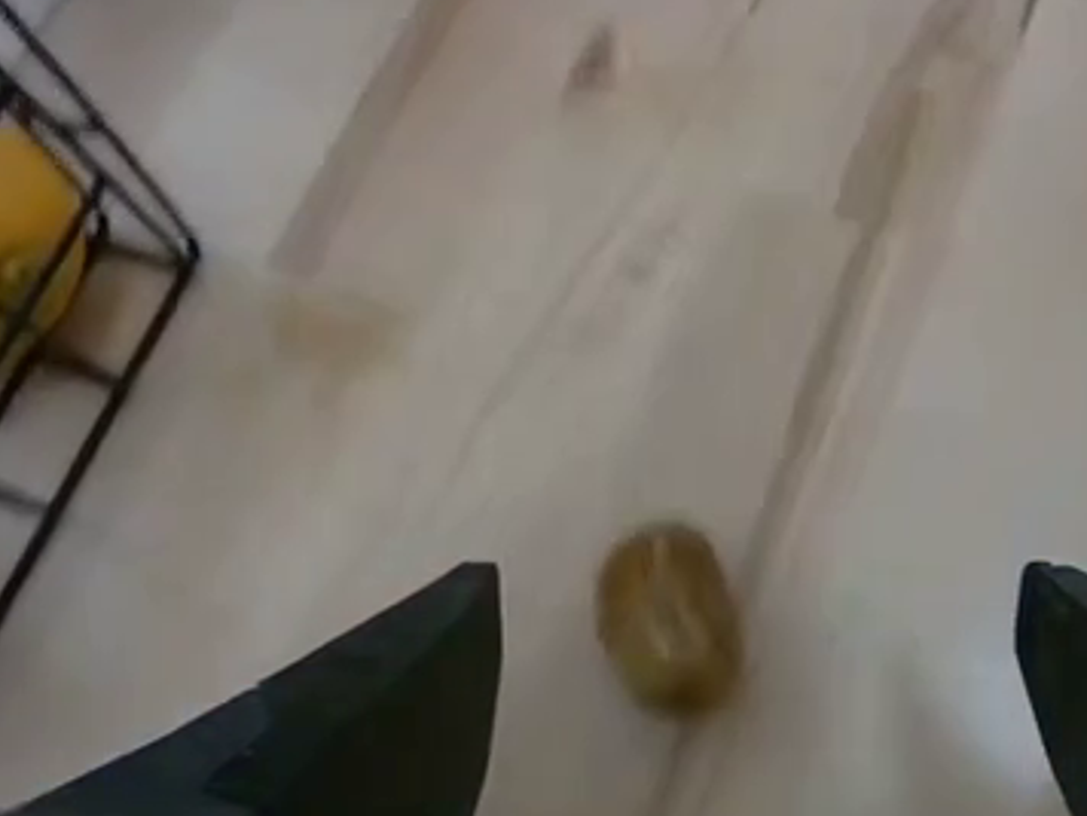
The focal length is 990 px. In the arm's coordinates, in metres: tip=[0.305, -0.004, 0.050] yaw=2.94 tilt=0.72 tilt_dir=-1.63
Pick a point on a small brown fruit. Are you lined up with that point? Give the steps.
Small brown fruit: pixel (670, 615)
Spot straight below the gripper: (782, 672)
Error right in the picture ≈ -0.017 m
Error up in the picture ≈ 0.007 m
Picture right, in the arm's axes = (cos(yaw), sin(yaw)) = (cos(2.94), sin(2.94)) = (-0.980, 0.200)
Picture up, in the arm's axes = (-sin(yaw), cos(yaw)) = (-0.200, -0.980)
Move = error right × picture right + error up × picture up = -0.017 × (-0.980, 0.200) + 0.007 × (-0.200, -0.980) = (0.015, -0.010) m
Target = tip + move = (0.305, -0.004) + (0.015, -0.010) = (0.320, -0.014) m
Length of the move = √(0.015² + (-0.010)²) = 0.018 m
Lined up (within 0.02 m)? 0.018 < 0.02, so yes
